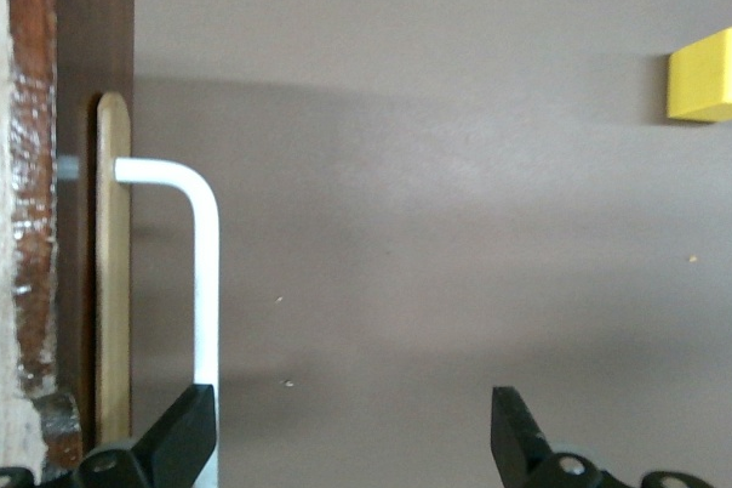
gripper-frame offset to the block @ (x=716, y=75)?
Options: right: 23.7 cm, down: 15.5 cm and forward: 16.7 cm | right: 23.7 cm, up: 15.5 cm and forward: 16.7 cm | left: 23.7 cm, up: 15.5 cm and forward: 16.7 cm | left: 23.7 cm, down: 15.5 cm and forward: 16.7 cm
right: 23.7 cm, up: 15.5 cm and forward: 16.7 cm
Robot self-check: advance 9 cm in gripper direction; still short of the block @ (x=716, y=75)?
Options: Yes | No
Yes
